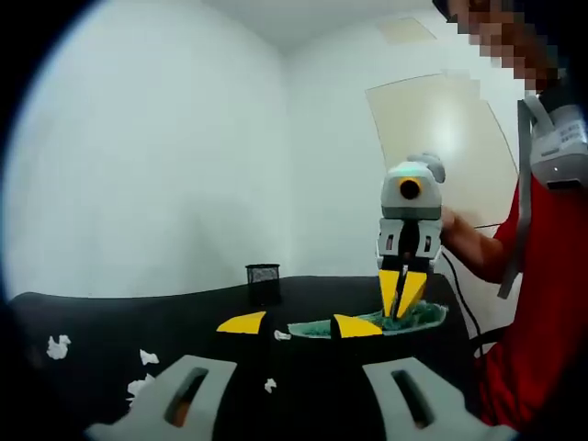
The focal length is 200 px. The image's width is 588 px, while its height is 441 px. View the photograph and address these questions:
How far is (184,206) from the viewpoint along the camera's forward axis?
559 mm

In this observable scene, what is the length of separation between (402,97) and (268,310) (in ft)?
3.24

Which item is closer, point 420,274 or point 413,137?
point 420,274

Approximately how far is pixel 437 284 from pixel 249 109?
105.0 cm

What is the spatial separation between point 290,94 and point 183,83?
0.74 metres

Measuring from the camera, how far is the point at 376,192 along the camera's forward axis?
2.471 ft

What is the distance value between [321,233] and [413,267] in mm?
734

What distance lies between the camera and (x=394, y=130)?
70.0 cm

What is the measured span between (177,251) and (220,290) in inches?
7.69

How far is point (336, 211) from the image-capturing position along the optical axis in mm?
858

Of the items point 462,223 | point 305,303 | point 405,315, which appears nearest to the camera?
point 405,315

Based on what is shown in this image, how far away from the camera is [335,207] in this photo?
862 millimetres

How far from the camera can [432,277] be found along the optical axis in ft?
1.69

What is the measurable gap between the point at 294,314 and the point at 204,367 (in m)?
0.33

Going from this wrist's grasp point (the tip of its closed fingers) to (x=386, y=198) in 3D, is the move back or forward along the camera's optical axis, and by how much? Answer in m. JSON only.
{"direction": "forward", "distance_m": 0.087}

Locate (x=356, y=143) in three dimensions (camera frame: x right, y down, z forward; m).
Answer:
(0.255, -0.377, 0.807)

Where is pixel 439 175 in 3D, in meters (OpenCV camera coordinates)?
(0.161, -0.060, 0.178)

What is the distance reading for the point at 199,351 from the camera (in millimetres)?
183

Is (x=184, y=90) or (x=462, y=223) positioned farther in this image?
(x=184, y=90)

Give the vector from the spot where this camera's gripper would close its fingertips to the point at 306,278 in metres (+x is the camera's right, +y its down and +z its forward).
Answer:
(0.025, 0.174, 0.686)

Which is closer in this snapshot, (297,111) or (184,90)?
(184,90)

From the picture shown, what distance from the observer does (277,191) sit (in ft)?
3.05

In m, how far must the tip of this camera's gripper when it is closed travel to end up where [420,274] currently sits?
0.11

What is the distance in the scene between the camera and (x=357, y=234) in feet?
2.61

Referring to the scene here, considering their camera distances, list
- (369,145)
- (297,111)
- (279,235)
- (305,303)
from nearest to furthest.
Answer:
(305,303) < (369,145) < (279,235) < (297,111)

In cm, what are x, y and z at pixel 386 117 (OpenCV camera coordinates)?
(38.6, -49.5, 71.9)

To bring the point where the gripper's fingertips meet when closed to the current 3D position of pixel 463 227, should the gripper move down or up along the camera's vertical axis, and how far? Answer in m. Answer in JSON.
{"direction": "up", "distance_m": 0.049}
